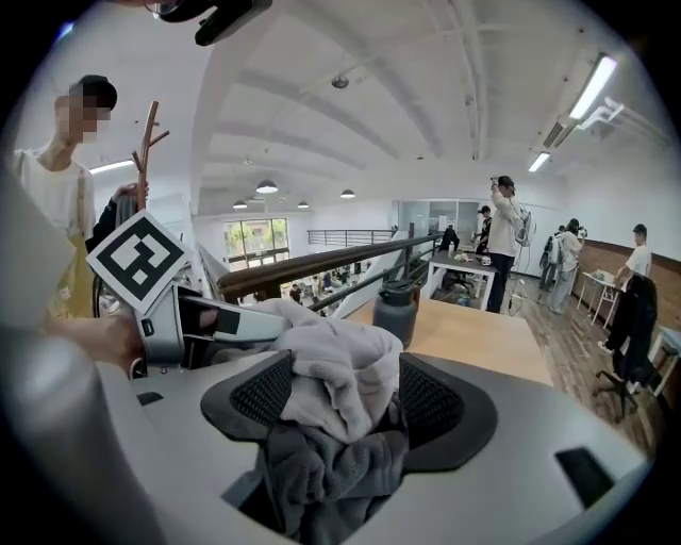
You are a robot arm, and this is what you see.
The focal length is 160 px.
Measure the straight-line distance from the wooden tabletop seen at [479, 335] to the point at [470, 263].
1. 269.6 centimeters 2. 155.5 centimeters 3. 51.7 centimeters 4. 89.7 centimeters
2.
Tell me the distance from the viewpoint to the wooden tabletop seen at [479, 335].
1. 100.0 centimeters 2. 48.8 centimeters
2.
Is it the point at [470, 263] or the point at [431, 308] that's farther from the camera?
1. the point at [470, 263] 2. the point at [431, 308]
1.
Guess how far the point at [444, 236] is from the lens.
1. 264.6 centimeters 2. 169.7 centimeters 3. 69.8 centimeters 4. 108.8 centimeters
1.
For the point at [454, 324] and the point at [453, 350], whose distance to the camera is larger?
1. the point at [453, 350] 2. the point at [454, 324]
2.
What's the distance from my viewpoint to the point at [259, 164]?
1. 1974.3 centimeters 2. 1087.9 centimeters 3. 330.4 centimeters 4. 599.5 centimeters
3.
Depth to the point at [245, 159], please.
1. 154.9 centimeters 2. 562.4 centimeters 3. 295.2 centimeters 4. 1071.6 centimeters
3.
